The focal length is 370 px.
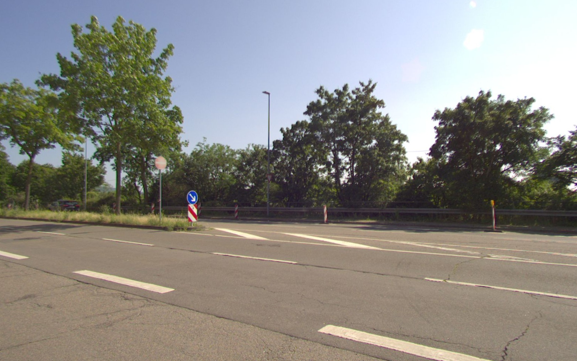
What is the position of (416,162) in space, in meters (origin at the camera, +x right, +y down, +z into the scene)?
(8.70, -1.15, 24.98)

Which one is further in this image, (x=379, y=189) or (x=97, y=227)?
(x=379, y=189)

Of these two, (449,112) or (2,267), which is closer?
(2,267)

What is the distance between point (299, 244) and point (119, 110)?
13.4 metres

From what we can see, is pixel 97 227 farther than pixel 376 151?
No

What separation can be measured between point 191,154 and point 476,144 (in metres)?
26.6

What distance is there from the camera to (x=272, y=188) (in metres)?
35.2

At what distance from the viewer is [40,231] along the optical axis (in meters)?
16.9

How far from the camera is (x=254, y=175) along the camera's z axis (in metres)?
36.2

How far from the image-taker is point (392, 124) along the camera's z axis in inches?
1149

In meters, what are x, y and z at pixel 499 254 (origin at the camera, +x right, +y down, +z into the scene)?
(5.00, 1.70, 8.62)

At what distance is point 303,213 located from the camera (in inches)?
1167

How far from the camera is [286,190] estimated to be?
3197cm

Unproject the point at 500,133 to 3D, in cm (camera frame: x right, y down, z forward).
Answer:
(1171, -254, 2033)

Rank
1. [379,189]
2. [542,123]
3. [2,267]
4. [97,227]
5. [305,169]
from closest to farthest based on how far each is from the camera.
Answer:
[2,267], [97,227], [542,123], [379,189], [305,169]

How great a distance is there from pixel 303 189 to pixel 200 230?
15845mm

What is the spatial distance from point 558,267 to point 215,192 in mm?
34982

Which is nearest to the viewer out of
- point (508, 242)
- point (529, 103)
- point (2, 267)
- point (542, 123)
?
point (2, 267)

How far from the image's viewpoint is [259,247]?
10.5 m

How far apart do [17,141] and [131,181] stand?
2293 cm

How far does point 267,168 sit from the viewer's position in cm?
3464

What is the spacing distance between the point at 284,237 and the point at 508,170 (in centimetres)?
1806

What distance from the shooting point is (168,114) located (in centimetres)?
2248
